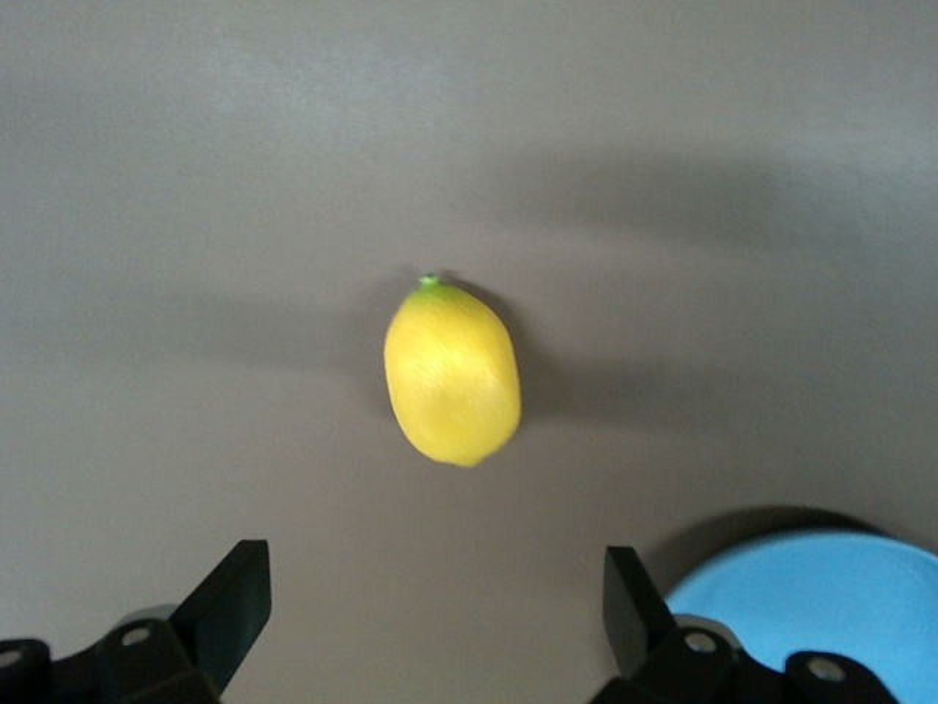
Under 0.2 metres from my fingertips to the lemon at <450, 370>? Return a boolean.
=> True
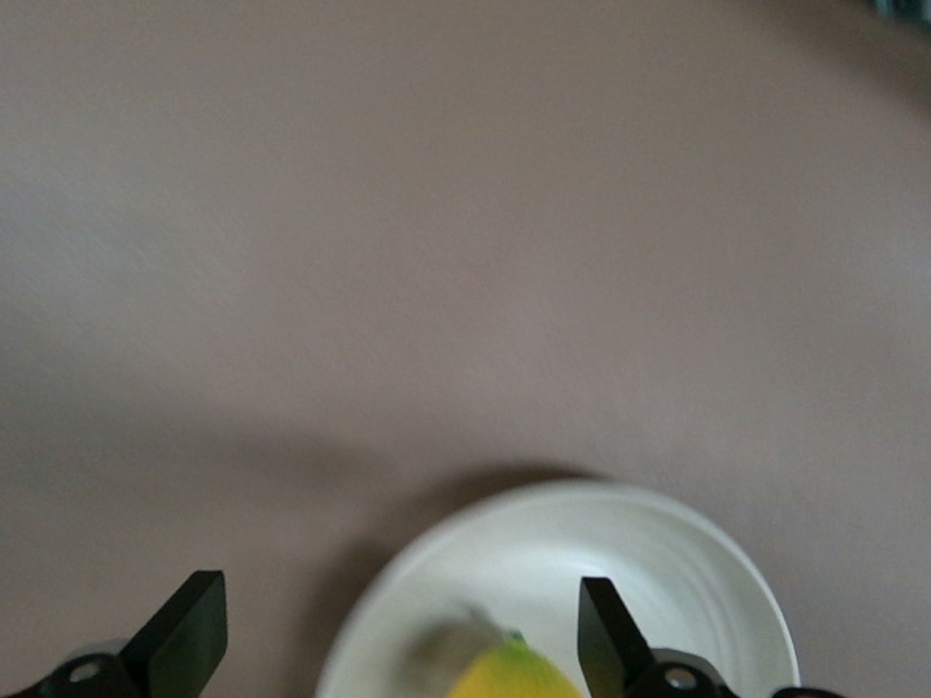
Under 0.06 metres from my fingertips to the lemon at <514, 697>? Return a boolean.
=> False
